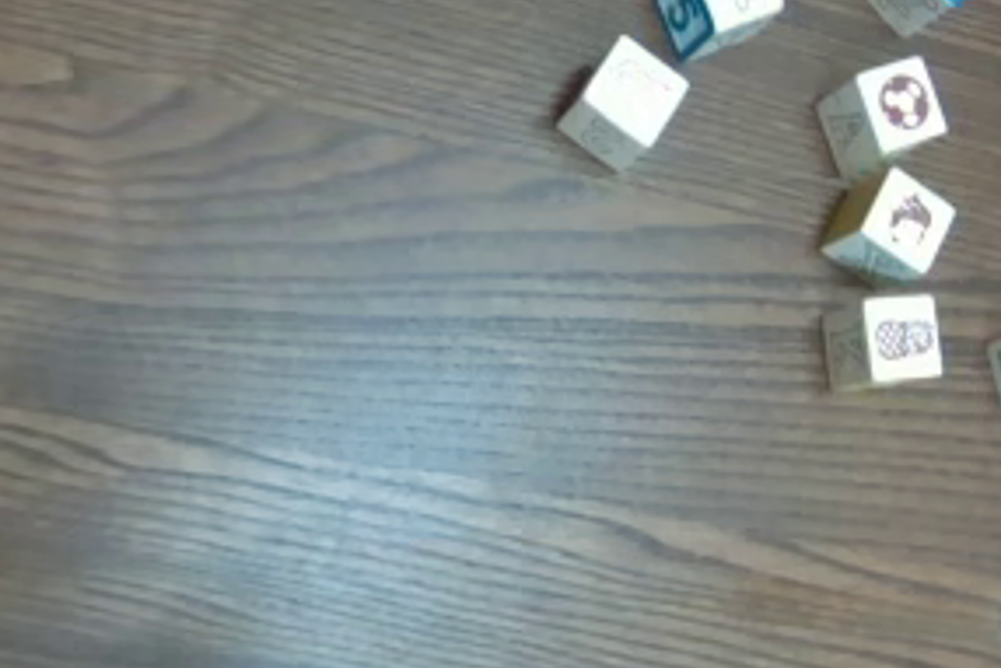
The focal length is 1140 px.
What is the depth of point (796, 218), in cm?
44.3
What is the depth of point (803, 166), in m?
0.445
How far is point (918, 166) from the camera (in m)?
0.456
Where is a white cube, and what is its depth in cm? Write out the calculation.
Position in the image: (631, 96)
Opposite edges: (592, 155), (658, 60)
Size in pixels = √((658 − 592)² + (155 − 60)²) = 116 px
True size ≈ 3.9 cm
Depth = focal length × true size / size in pixels = 1140 × 3.9 / 116 = 38.3 cm
